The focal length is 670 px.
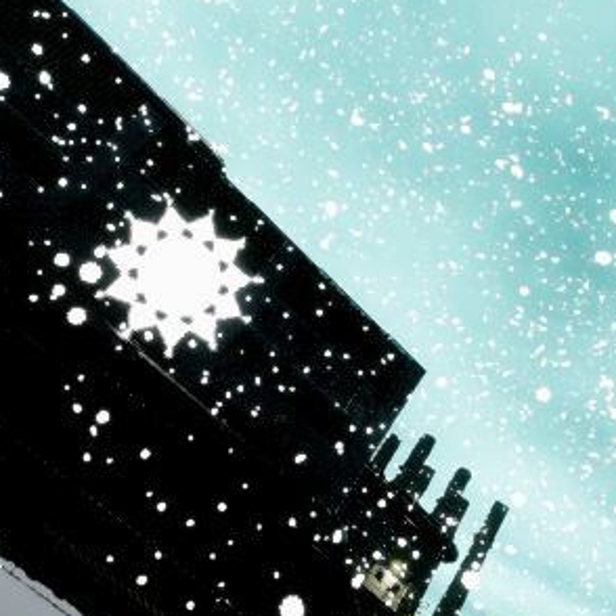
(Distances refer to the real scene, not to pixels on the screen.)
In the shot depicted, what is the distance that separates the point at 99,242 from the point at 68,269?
157 centimetres

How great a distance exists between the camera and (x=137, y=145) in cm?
2745

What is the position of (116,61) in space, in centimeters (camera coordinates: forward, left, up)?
(2858, 797, 1051)

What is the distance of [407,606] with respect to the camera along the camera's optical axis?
4669cm

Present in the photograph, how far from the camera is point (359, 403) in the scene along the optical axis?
30058 mm

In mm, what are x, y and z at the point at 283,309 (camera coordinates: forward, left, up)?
(29155, 917, 76)

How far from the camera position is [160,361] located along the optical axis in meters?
26.7

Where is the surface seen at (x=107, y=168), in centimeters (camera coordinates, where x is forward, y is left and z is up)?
(2683, 773, 559)

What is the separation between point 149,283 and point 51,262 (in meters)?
26.5

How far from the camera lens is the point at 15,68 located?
1037 inches

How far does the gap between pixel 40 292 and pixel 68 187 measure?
4116 millimetres

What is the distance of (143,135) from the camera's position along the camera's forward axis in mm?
27628

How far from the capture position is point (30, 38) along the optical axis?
87.3 ft

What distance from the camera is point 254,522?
21.9 m

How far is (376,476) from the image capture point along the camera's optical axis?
150ft
